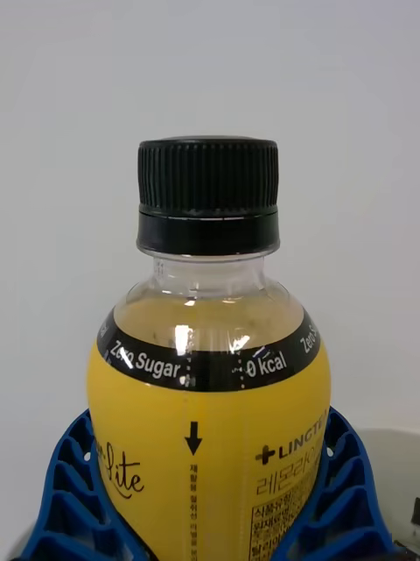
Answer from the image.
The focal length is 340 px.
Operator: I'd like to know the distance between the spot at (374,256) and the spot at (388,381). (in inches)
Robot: 4.7 in or so.
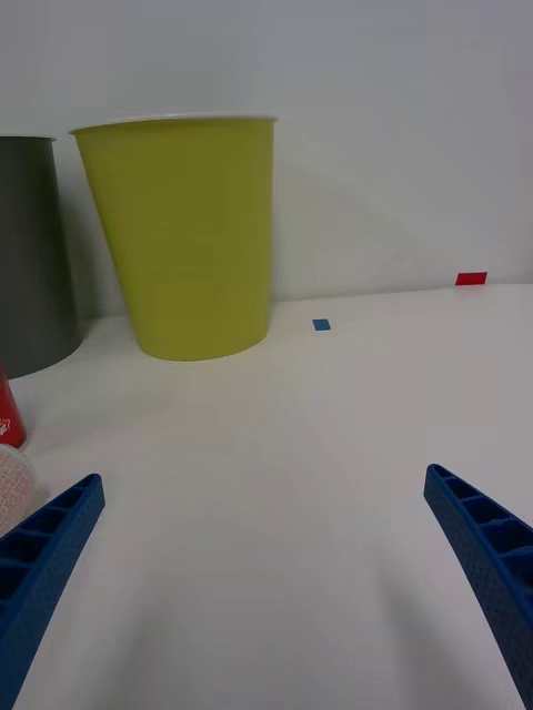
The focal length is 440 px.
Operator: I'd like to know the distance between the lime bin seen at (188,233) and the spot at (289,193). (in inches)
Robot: 8.4 in or so.
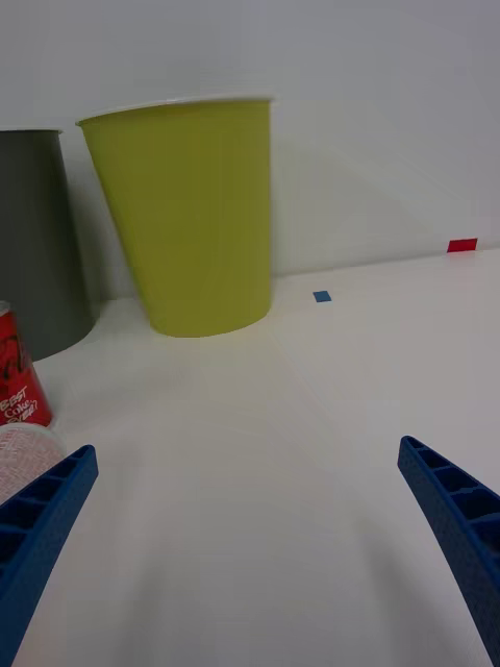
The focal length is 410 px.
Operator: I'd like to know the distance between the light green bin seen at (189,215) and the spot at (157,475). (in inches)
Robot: 9.5 in or so.
